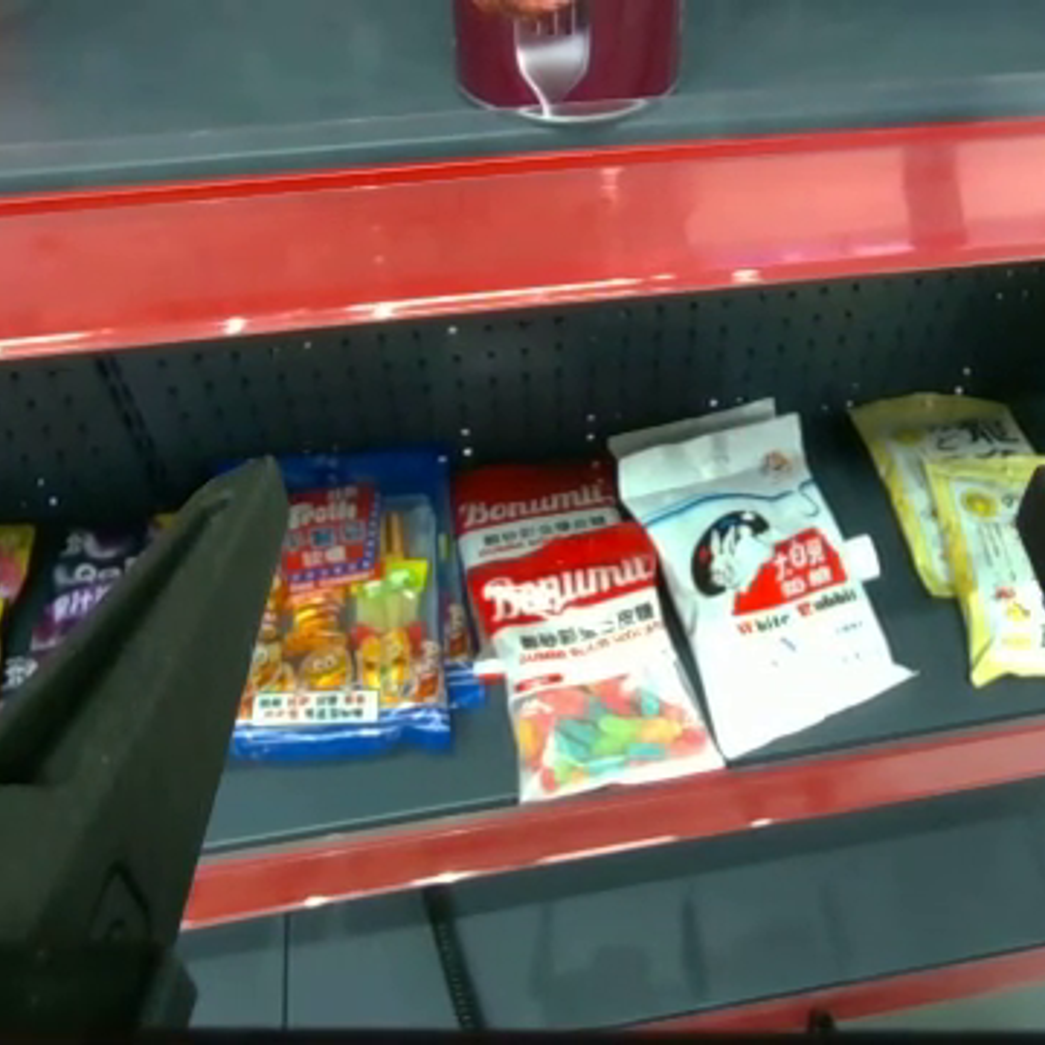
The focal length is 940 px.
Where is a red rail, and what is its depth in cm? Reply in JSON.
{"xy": [532, 248], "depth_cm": 25.7}
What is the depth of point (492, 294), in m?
0.260
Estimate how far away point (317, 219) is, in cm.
24.7
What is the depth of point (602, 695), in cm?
59.3
